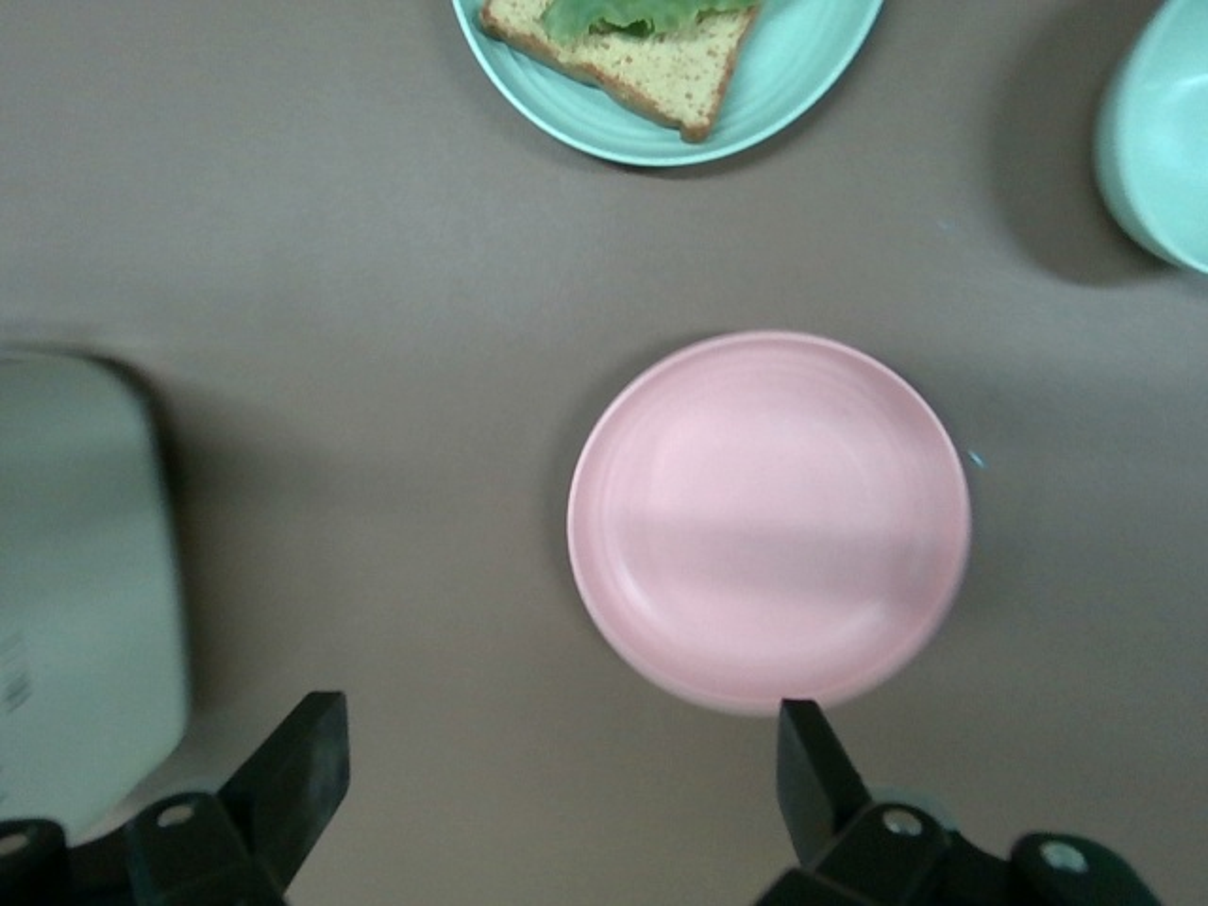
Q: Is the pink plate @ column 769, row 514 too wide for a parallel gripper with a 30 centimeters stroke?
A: No
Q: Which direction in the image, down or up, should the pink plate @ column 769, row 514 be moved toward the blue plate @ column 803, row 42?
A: Up
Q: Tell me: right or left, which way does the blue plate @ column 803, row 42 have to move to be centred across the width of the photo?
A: Left
